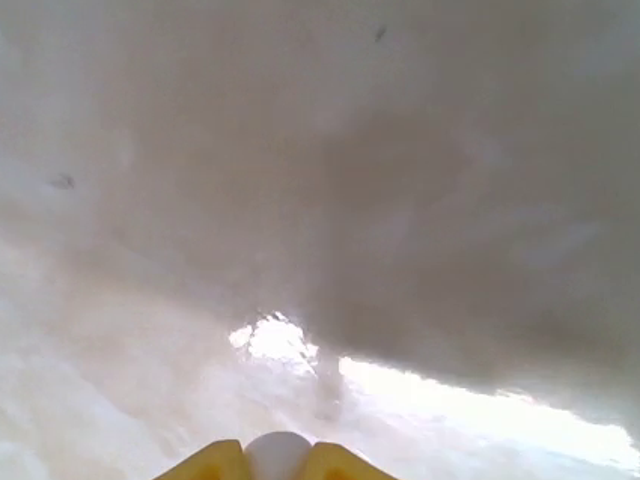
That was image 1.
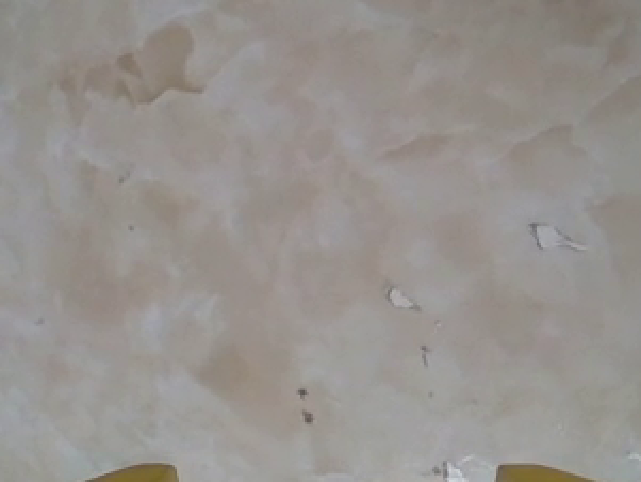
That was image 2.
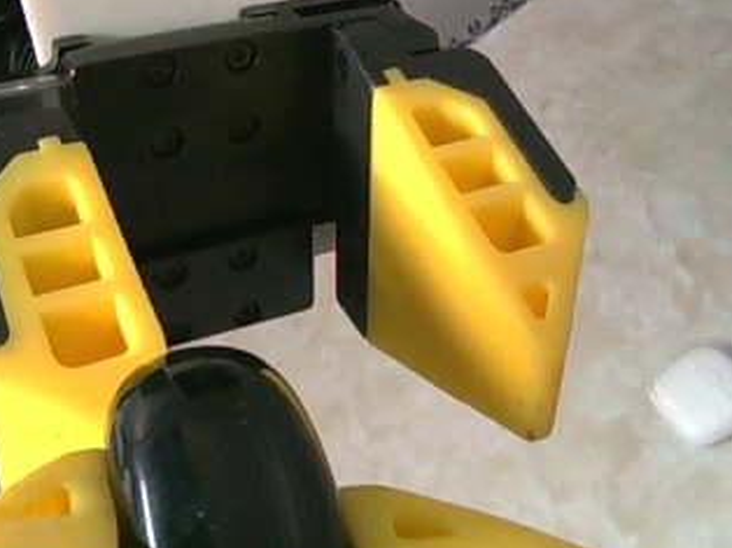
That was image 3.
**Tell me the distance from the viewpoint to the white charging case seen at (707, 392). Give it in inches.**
~19 inches.

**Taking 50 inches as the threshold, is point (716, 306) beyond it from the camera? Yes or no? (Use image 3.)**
No.

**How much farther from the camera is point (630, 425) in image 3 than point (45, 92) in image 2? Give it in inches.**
6 inches.

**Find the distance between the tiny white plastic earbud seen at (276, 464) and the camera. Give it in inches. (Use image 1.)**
~3 inches.

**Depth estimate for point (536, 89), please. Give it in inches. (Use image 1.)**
~4 inches.

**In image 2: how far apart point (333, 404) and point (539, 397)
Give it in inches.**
~3 inches.

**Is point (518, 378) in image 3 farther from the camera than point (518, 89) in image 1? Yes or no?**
Yes.

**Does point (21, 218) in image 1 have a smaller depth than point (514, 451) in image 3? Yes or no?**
Yes.

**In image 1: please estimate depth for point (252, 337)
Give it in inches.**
~5 inches.

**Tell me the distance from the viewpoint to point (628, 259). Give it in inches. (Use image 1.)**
~4 inches.

